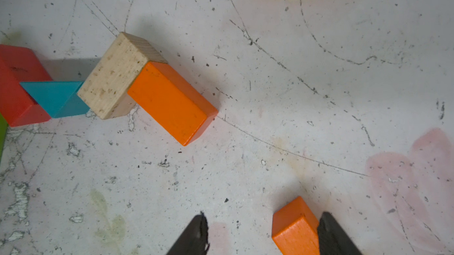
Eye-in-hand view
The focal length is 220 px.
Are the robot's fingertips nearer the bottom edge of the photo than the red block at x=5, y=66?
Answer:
yes
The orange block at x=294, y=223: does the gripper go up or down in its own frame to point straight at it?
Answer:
down
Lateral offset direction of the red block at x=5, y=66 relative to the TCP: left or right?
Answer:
left
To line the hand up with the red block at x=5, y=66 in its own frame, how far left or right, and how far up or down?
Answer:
left 205 mm / up 34 mm
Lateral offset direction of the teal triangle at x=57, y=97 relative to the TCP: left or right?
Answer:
left
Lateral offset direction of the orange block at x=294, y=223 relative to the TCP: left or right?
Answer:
right
